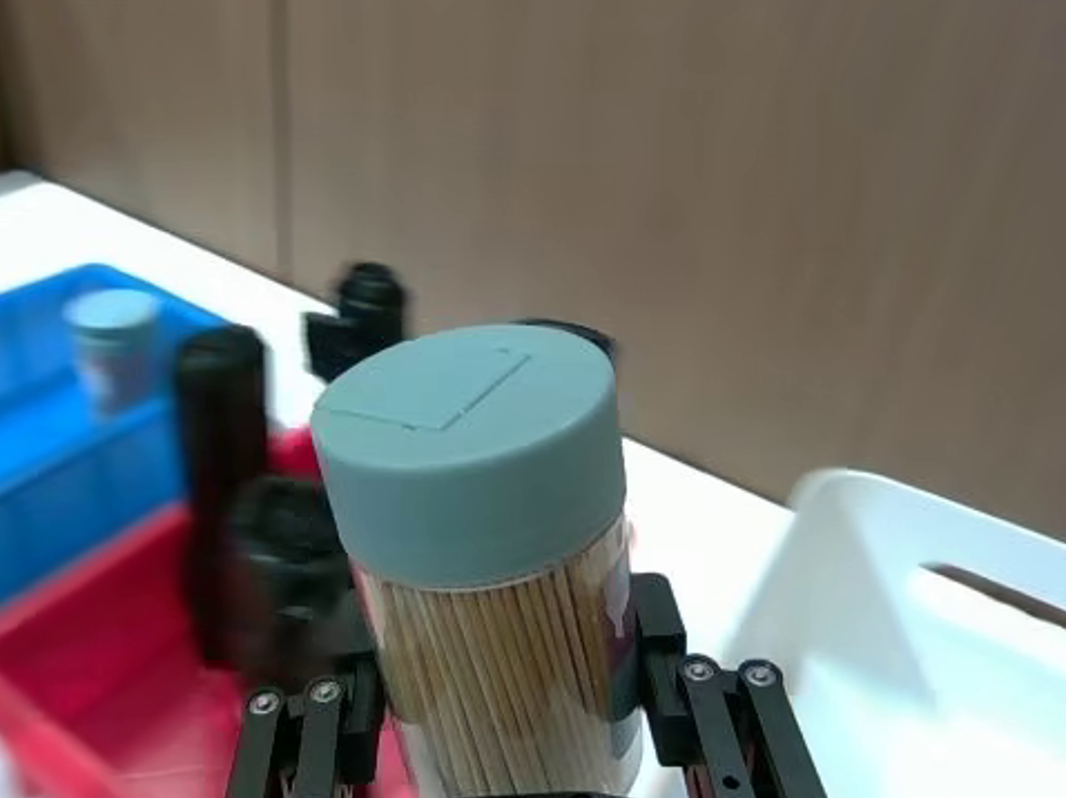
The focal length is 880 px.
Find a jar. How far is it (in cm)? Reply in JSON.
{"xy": [469, 444], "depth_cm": 11.3}
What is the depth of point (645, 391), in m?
0.582
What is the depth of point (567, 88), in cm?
53.0
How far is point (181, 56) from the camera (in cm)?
70.7
